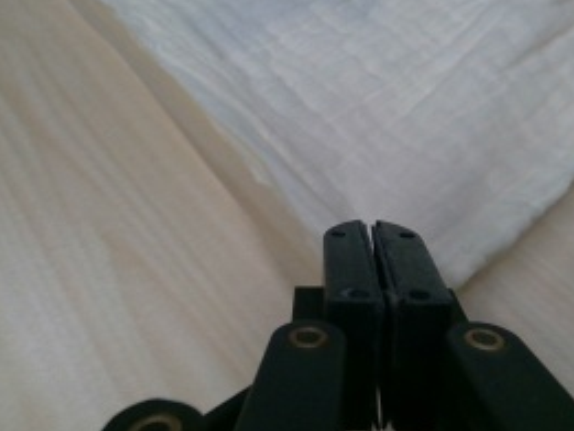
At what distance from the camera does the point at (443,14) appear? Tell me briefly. About 168 mm from the camera.
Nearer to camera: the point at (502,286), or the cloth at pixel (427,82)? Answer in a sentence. The point at (502,286) sits closer.
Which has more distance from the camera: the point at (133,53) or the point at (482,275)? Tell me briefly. The point at (133,53), I'd say.
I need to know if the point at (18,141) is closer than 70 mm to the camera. No.
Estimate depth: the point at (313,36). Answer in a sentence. It's roughly 171 mm from the lens.
